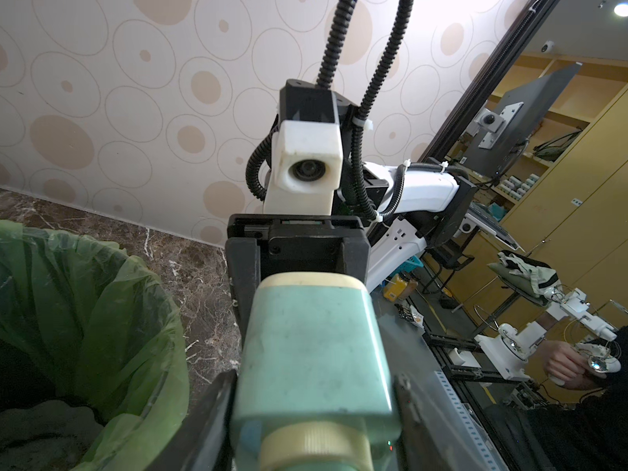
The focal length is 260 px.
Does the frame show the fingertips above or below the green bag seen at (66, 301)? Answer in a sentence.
In the frame, the fingertips are below the green bag seen at (66, 301).
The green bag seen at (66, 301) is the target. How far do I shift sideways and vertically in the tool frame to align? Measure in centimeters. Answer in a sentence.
It's 21.8 cm left and 6.6 cm down in the gripper's frame.
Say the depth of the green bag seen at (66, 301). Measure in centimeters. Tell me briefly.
Roughly 23.2 cm from the viewpoint.
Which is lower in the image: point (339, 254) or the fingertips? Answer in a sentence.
The fingertips are lower in the image.
